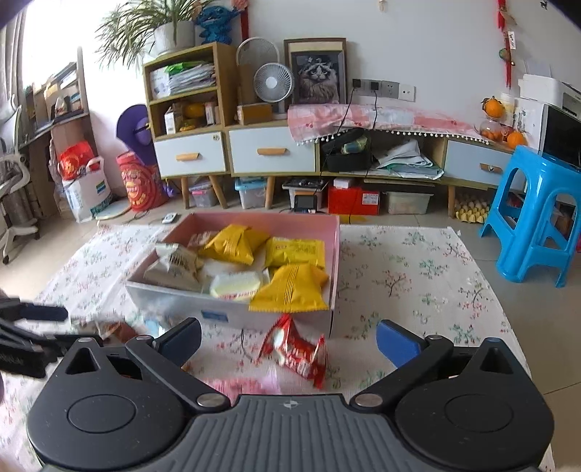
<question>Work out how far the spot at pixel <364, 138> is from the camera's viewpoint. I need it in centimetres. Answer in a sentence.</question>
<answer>It's about 96.0 cm away.</answer>
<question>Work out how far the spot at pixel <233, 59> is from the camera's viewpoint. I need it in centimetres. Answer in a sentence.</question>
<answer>It's about 96.6 cm away.</answer>
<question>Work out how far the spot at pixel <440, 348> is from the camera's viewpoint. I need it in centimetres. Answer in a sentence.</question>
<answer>It's about 7.7 cm away.</answer>
